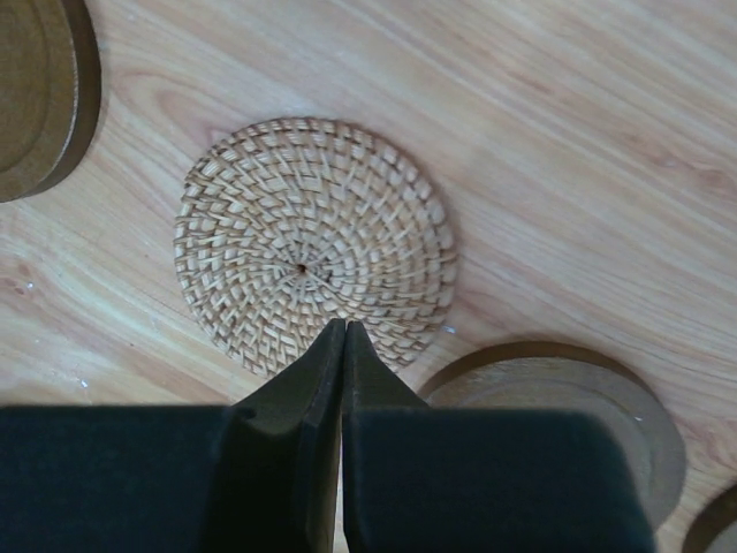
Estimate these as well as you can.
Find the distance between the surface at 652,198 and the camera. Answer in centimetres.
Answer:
Approx. 14.3 cm.
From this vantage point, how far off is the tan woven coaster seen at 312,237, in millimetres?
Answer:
Approx. 160 mm.
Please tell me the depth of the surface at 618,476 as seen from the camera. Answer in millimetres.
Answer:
Approx. 31 mm.
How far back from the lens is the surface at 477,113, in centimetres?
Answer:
Approx. 14.2 cm.
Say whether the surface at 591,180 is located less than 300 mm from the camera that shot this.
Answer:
Yep.
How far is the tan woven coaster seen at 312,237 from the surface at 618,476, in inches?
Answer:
Approx. 5.4 in.
